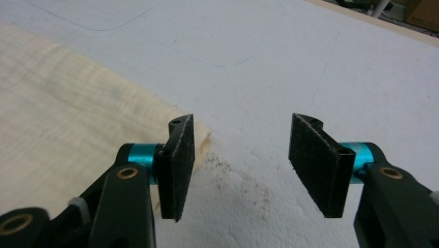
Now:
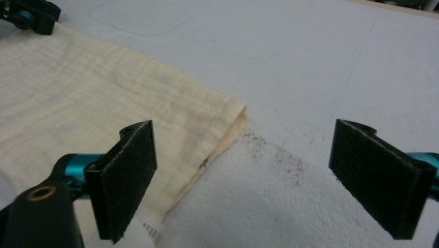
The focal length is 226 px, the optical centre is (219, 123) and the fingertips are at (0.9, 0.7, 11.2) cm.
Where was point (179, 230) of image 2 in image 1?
out of view
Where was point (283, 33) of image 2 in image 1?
[250, 37]
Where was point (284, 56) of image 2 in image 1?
[251, 64]
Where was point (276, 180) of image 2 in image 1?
[242, 214]
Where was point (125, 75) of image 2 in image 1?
[65, 85]
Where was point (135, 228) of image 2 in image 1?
out of view
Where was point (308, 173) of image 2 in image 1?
[274, 204]
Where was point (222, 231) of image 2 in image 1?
out of view
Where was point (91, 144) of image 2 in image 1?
[19, 178]
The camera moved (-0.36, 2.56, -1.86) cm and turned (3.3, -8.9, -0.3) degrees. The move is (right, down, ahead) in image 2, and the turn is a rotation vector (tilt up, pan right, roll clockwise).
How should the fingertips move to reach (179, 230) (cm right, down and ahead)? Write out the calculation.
Match in image 1: out of view, so can't triangulate
Estimated depth ≈ 12.7 cm
Right of the camera = (x - centre x) * depth / focal length = (179 - 219) * 12.7 / 226 = -2.2 cm
Down from the camera = (y - centre y) * depth / focal length = (230 - 123) * 12.7 / 226 = 6.0 cm
Offset = (right, down, depth) - fingertips = (-2.2, 6.0, 12.7) - (0.9, 0.7, 11.2) = (-3.1, 5.3, 1.5) cm
Between the fingers? no
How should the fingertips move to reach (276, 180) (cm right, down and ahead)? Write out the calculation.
Match in image 1: (242, 214)
Lens distortion: small
Corrected for the turn = (242, 214) rotated by (-3.3, 8.9, 0.3) degrees = (279, 233)
Parallax in y = 233 - 180 = 53 px
Pixels from centre = 233 - 123 = 110 px
Depth = (focal length * move down - pixels from centre * move ahead) / parallax = (226 * 2.56 - 110 * (-1.86)) / 53 = (578.56 - (-204.6)) / 53 = 783.16 / 53 = 14.8 cm
Right of the camera = (x - centre x) * depth / focal length = (276 - 219) * 14.8 / 226 = 3.7 cm
Down from the camera = (y - centre y) * depth / focal length = (180 - 123) * 14.8 / 226 = 3.7 cm
Offset = (right, down, depth) - fingertips = (3.7, 3.7, 14.8) - (0.9, 0.7, 11.2) = (2.8, 3.0, 3.6) cm
Between the fingers? no
